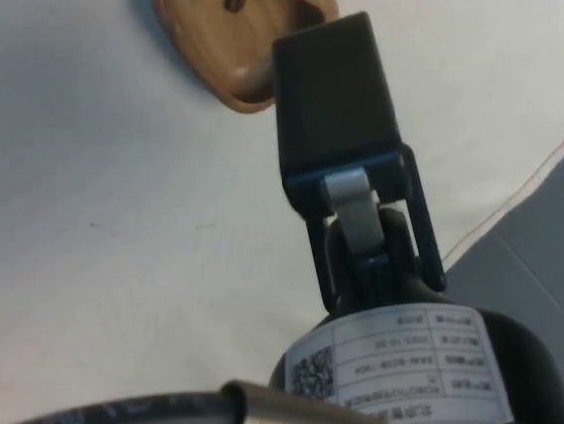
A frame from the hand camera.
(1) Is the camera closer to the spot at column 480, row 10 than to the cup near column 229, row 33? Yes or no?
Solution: no
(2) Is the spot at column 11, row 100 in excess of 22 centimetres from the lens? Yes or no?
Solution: yes
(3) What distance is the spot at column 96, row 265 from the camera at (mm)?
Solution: 400 millimetres
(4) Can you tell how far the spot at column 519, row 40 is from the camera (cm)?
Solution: 39.9 centimetres
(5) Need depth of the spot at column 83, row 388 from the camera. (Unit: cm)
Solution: 49.1 centimetres
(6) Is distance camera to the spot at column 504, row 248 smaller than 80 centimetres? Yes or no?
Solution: no
